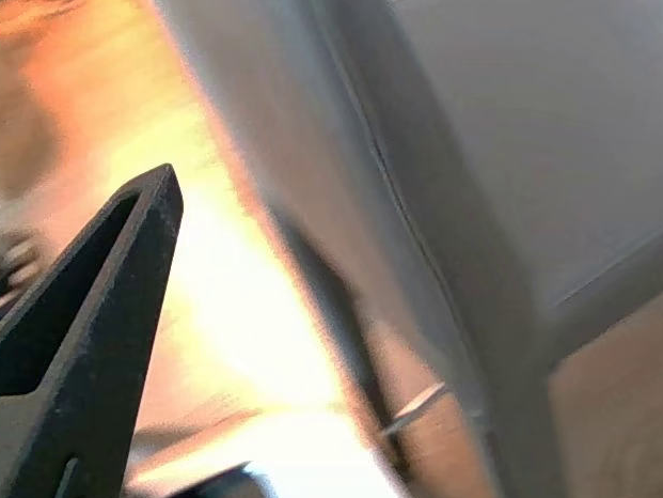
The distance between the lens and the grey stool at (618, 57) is 40.3 centimetres.
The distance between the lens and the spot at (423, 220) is 23.9 centimetres.
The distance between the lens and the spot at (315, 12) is 19.2 centimetres.
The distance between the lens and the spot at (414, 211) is 23.6 centimetres.
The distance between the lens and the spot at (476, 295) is 27.2 centimetres.
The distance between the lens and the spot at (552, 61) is 42.7 centimetres.
